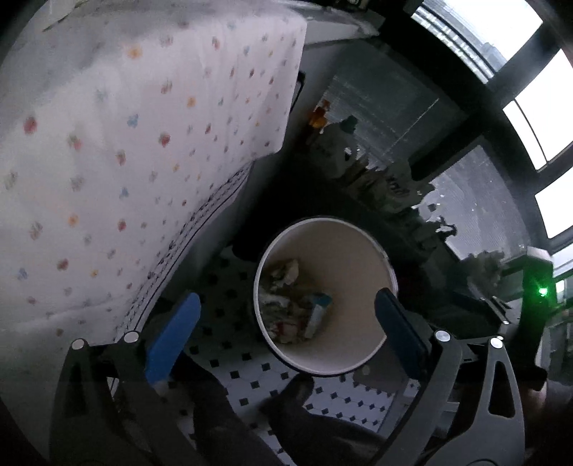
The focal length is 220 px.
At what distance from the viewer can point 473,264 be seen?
75.7cm

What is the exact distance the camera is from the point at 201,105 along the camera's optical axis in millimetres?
113

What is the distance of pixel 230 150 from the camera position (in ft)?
0.671

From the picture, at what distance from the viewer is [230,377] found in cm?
75.7

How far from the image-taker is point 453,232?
0.735 meters

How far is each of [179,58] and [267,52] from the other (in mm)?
86

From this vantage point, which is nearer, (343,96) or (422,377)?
(422,377)

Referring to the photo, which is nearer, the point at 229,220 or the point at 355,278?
the point at 355,278

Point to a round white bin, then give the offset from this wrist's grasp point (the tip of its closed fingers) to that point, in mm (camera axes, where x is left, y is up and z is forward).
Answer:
[351,258], offset (-124, -19, 270)

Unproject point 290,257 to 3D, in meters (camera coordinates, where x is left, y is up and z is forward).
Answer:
(-0.011, -0.060, 0.480)

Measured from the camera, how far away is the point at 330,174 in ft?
2.672

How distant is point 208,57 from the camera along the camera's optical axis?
87 mm

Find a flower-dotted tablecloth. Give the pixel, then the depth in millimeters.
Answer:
(125, 143), 78 millimeters

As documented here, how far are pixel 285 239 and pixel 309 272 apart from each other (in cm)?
18.4

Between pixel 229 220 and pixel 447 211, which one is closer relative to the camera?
pixel 229 220

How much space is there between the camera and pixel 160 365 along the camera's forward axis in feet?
0.218

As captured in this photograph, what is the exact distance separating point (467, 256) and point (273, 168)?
103.0cm

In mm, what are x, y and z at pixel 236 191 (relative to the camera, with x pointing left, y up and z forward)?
(81, 62, 348)

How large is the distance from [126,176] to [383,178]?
0.812 metres
